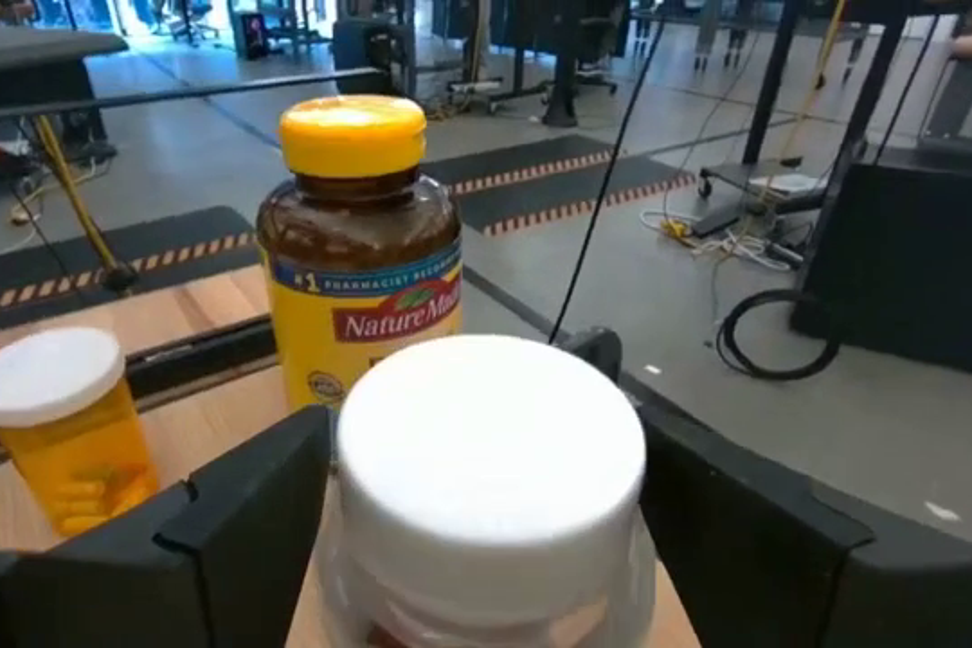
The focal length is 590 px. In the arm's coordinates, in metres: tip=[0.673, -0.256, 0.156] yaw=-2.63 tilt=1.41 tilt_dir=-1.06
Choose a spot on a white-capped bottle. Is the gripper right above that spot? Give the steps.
White-capped bottle: at (486, 472)
Going straight down, the gripper lands at: (485, 426)
Error right in the picture ≈ -0.002 m
Error up in the picture ≈ -0.023 m
Picture right, in the arm's axes = (cos(yaw), sin(yaw)) = (cos(-2.63), sin(-2.63)) = (-0.872, -0.490)
Picture up, in the arm's axes = (-sin(yaw), cos(yaw)) = (0.490, -0.872)
Move = error right × picture right + error up × picture up = -0.002 × (-0.872, -0.490) + (-0.023) × (0.490, -0.872) = (-0.010, 0.021) m
New position = tip + move = (0.673, -0.256) + (-0.010, 0.021) = (0.663, -0.235) m
Length of the move = √((-0.010)² + 0.021²) = 0.023 m
Lined up (within 0.02 m)? 0.023 ≥ 0.02, so no
